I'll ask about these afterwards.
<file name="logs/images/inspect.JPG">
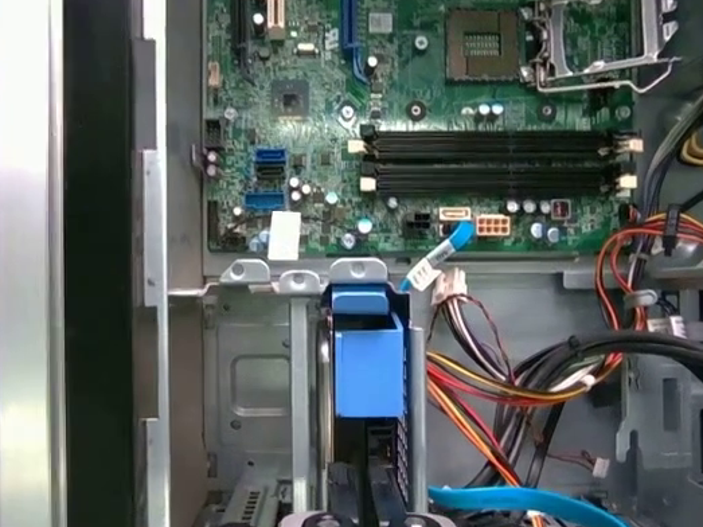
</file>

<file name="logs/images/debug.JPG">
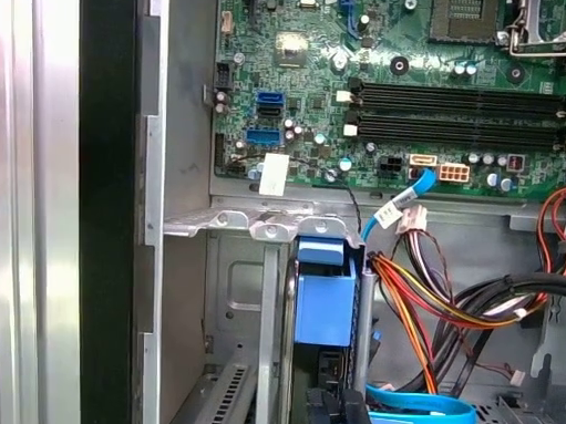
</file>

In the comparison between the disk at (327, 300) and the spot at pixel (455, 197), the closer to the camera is the disk at (327, 300).
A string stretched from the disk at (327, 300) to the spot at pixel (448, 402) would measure 3.6 inches.
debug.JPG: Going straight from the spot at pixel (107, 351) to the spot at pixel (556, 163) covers 11.3 inches.
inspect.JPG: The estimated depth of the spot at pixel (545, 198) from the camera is 12.0 inches.
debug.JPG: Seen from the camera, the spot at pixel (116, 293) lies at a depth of 5.9 inches.
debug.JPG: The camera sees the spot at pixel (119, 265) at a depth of 5.9 inches.
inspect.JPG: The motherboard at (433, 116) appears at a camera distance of 12.1 inches.
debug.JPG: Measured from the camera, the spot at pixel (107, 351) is 6.0 inches away.
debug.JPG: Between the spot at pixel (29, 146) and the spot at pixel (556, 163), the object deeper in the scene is the spot at pixel (29, 146).
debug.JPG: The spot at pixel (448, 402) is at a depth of 7.7 inches.
